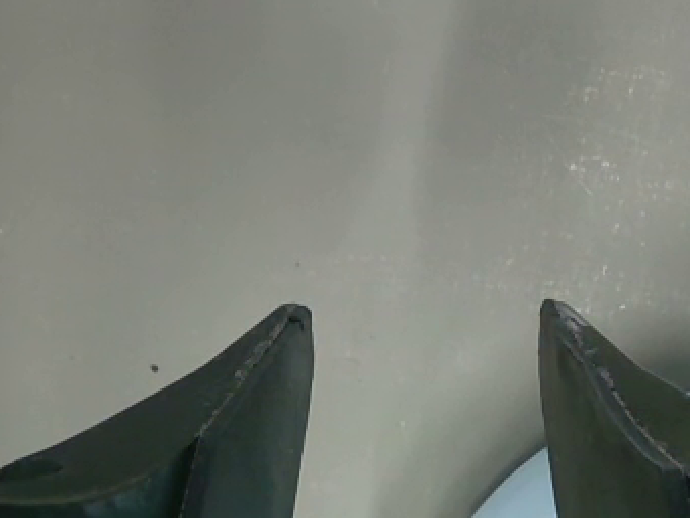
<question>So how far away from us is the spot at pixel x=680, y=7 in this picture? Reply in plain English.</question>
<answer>The z-distance from the camera to the spot at pixel x=680, y=7 is 19.5 cm.</answer>
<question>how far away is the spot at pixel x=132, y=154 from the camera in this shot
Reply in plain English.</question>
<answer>The distance from the camera to the spot at pixel x=132, y=154 is 20.7 cm.</answer>
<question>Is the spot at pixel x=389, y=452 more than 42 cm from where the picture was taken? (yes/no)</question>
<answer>no</answer>
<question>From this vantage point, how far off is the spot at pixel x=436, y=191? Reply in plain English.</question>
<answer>From the lens, the spot at pixel x=436, y=191 is about 21.2 cm away.</answer>
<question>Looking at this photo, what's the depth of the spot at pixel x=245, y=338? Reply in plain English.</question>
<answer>From the look of it, the spot at pixel x=245, y=338 is 12.5 cm from the camera.</answer>
